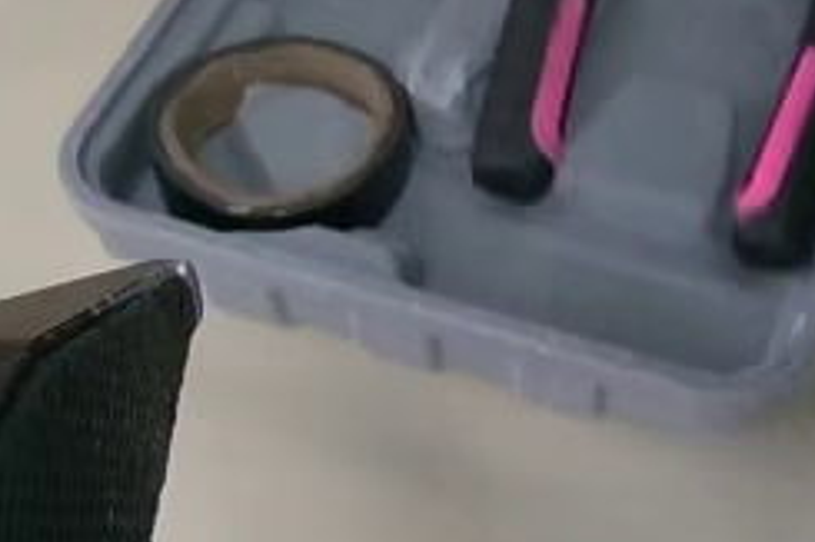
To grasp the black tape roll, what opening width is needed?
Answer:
About 4.2 cm
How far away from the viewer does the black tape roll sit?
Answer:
About 21.8 cm
